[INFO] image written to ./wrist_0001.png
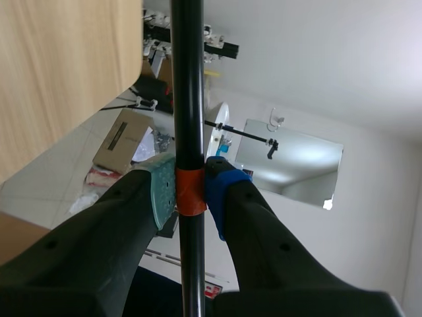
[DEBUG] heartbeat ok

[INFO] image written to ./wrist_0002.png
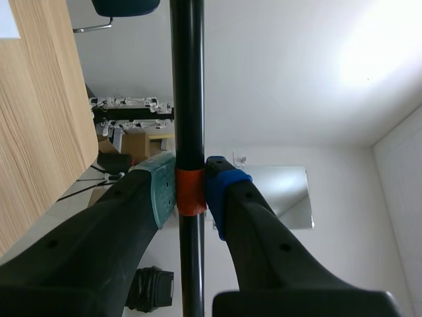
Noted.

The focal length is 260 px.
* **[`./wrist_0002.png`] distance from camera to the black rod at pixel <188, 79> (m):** 0.09
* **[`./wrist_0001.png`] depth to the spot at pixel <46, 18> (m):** 0.25
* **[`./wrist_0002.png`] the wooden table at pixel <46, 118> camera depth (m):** 0.42
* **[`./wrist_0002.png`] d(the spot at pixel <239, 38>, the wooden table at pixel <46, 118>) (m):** 1.19
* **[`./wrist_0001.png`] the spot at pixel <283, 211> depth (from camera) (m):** 2.22
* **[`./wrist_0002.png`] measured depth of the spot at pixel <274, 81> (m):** 1.69
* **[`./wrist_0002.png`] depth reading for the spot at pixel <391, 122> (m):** 2.10
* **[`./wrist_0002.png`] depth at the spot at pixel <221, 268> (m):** 2.17
